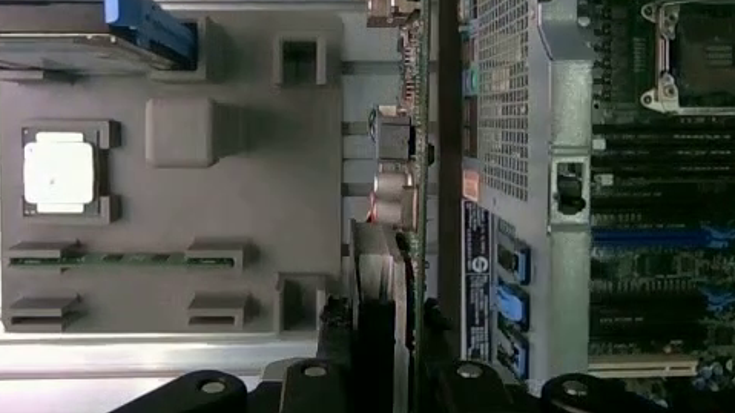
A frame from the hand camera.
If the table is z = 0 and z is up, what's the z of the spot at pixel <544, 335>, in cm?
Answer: It's 15.1 cm up.
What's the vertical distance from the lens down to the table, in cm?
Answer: It's 38.8 cm up.
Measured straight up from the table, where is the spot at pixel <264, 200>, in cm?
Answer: It's 0.0 cm up.
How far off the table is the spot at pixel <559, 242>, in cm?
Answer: Its height is 15.5 cm.
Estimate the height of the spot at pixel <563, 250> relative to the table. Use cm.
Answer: Its height is 15.5 cm.
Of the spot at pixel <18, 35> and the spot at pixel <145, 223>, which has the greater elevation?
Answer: It's the spot at pixel <18, 35>.
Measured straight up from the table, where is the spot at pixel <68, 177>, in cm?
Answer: Its height is 2.0 cm.
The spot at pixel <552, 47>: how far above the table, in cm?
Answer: Its height is 15.2 cm.
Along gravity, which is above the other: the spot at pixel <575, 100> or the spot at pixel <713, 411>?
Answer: It's the spot at pixel <575, 100>.
